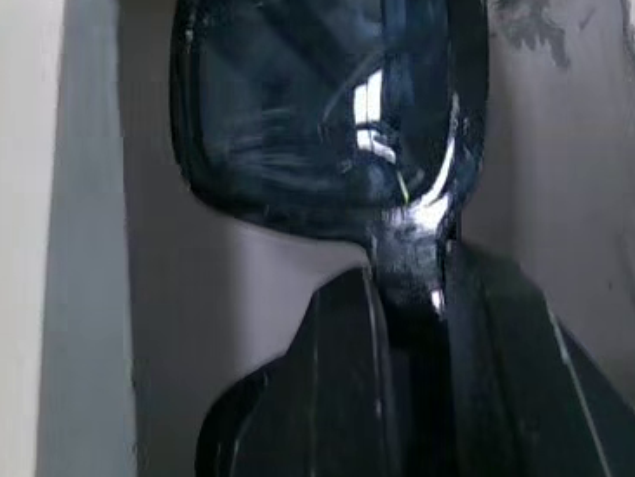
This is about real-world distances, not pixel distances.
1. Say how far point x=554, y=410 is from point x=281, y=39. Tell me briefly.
It's about 6.9 cm.
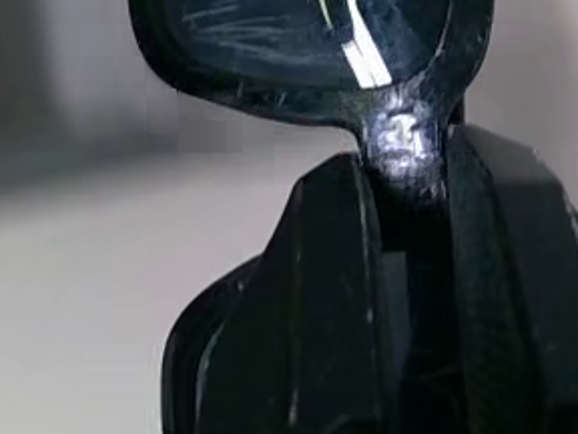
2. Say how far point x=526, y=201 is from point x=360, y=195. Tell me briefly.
It's about 1.8 cm.
